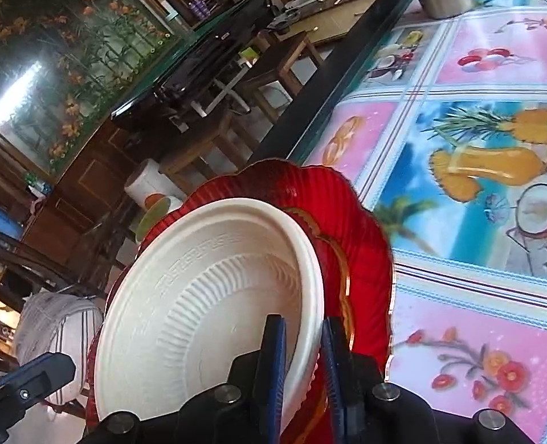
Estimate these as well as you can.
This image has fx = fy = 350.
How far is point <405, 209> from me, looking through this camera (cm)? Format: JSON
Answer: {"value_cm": 18.6}
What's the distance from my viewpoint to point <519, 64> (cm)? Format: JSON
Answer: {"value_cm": 19.1}
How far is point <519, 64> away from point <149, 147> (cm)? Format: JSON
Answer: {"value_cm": 252.9}
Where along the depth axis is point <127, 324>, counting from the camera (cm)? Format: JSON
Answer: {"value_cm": 18.9}
